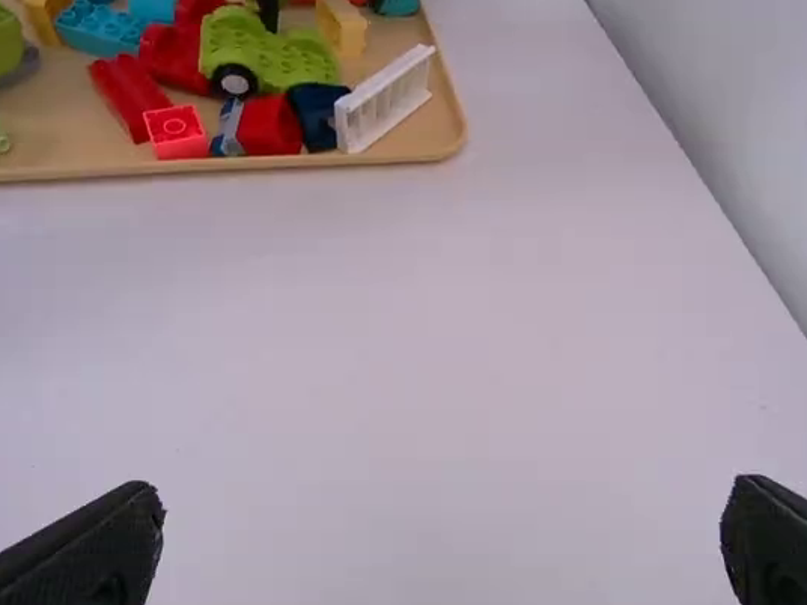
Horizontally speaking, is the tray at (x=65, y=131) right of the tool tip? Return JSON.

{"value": false}

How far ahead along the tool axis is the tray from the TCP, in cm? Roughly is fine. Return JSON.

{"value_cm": 32}

